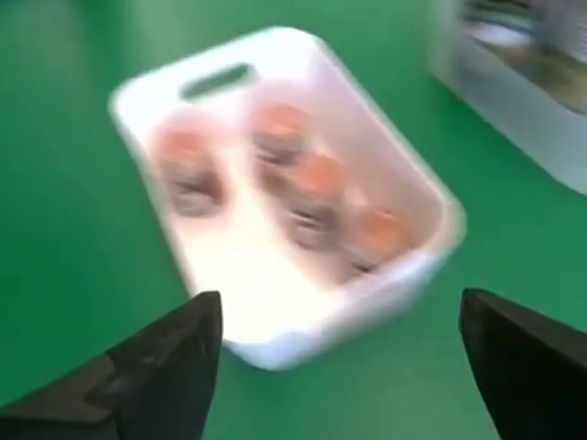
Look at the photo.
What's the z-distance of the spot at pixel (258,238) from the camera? 32.9 cm.
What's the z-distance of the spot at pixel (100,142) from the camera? 39.8 cm.
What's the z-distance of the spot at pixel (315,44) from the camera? 31.1 cm.
